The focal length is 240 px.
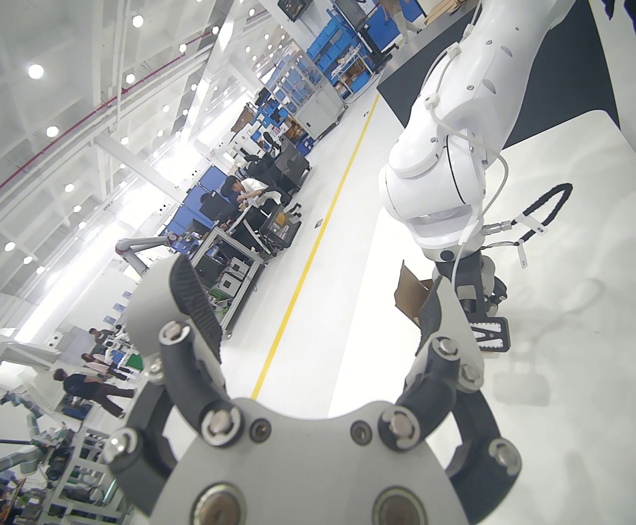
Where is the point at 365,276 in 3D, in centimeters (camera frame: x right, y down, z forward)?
(16.9, 3.2, 72.5)

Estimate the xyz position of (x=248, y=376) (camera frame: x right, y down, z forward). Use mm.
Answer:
(-573, 1019, 2168)

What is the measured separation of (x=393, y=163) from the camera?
259 mm

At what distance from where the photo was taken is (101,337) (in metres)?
5.676

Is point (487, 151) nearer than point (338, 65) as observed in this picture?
Yes

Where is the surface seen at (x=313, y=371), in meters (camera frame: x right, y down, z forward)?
(0.024, 0.720, 1.605)

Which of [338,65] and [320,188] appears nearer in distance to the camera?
[320,188]

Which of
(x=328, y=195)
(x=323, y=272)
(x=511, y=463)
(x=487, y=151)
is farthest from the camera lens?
(x=328, y=195)

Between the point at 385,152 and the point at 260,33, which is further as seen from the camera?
the point at 260,33

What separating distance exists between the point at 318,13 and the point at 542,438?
7.405 metres

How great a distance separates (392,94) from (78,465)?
430.0 cm

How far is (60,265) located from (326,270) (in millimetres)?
7263

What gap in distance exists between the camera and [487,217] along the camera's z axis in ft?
1.709

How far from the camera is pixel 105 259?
5932 mm

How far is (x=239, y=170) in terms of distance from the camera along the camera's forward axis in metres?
4.298

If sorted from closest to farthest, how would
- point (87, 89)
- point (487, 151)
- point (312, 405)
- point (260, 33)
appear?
point (487, 151), point (312, 405), point (87, 89), point (260, 33)

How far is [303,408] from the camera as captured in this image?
148.5 centimetres

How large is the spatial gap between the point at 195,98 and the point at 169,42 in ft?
4.981

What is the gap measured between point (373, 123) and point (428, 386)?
4397mm

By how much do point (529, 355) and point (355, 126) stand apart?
192.31 inches

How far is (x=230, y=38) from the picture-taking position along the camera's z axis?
218.41 inches

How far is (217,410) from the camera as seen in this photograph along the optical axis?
6.1 cm

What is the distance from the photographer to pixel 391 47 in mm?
4835
